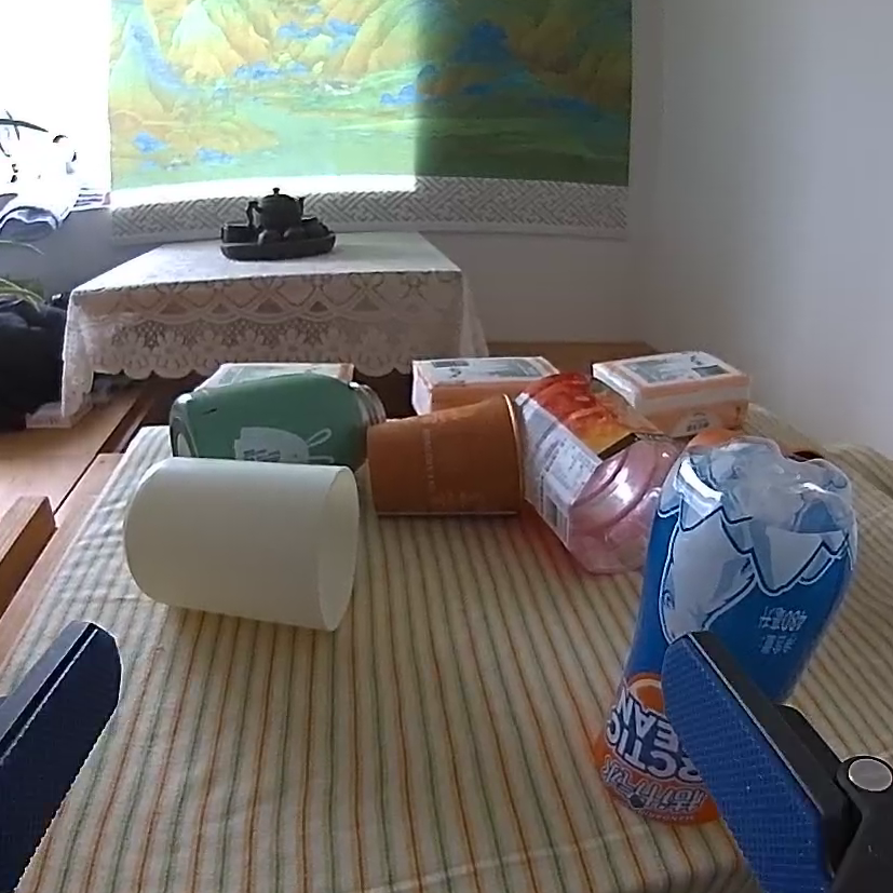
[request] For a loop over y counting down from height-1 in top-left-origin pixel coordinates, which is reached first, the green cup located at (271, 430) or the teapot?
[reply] The green cup.
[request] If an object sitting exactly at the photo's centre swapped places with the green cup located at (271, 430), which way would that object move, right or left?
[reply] Left.
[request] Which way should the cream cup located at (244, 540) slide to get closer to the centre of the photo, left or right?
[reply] Right.
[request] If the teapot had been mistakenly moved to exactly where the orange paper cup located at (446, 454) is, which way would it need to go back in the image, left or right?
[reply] Left.
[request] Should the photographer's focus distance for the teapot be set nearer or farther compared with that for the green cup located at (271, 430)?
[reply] Farther.
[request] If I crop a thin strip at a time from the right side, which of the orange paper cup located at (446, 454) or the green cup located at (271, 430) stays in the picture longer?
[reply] The green cup.
